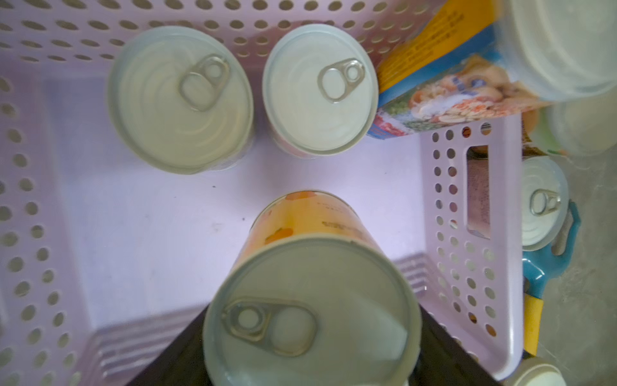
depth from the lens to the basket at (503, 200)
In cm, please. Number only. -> 15.3
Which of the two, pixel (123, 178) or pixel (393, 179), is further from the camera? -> pixel (393, 179)
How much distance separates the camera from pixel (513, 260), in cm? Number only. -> 15.6
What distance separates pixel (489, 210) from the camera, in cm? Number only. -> 16.5
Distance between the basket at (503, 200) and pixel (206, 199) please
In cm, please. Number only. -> 22.9
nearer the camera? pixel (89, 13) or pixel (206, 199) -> pixel (89, 13)
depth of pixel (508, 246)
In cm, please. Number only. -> 15.5
